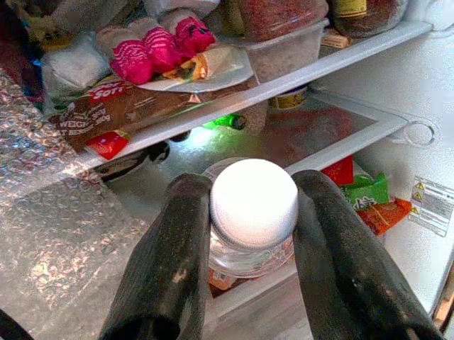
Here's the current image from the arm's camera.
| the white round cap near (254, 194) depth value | 0.086 m |
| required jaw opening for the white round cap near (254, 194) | 0.026 m |
